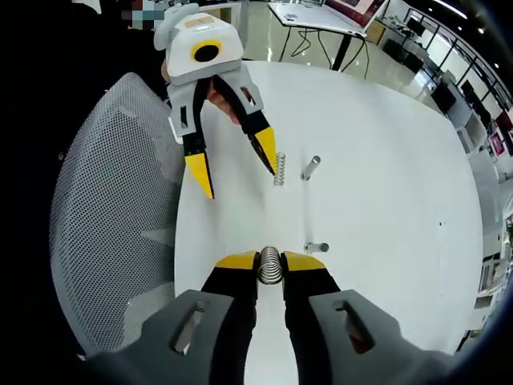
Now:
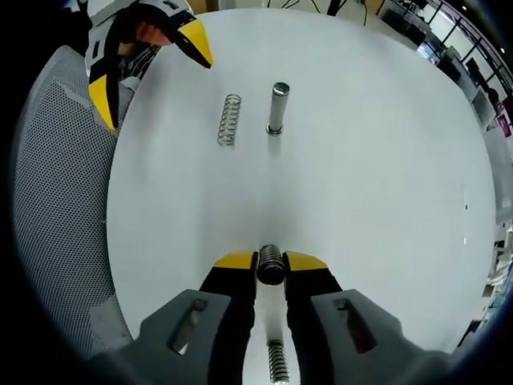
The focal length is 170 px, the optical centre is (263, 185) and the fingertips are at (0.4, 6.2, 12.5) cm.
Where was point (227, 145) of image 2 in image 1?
[279, 185]
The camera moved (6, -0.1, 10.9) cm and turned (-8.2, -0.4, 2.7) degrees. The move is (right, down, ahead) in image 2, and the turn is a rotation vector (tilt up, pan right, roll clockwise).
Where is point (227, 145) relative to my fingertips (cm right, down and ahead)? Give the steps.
In image 1: (279, 185)
Lens distortion: small
Without the rotation = (279, 185) rotated by (8.2, 0.4, -2.7) degrees = (280, 160)
Shift in x = 280 - 227 = 53 px
Pixels from centre = 280 - 263 = 17 px
Depth = (focal length × move right - pixels from centre × move ahead) / shift = (170 × 6 - 17 × 10.9) / 53 = (1020 - 185.3) / 53 = 834.7 / 53 = 15.7 cm
Right of the camera ≈ -3.5 cm
Down from the camera ≈ -3.9 cm
From the fingertips = (right, down, depth) - fingertips = (-3.5, -3.9, 15.7) - (0.4, 6.2, 12.5) = (-3.9, -10.1, 3.2) cm
Would closing now pinch that exact spot? no
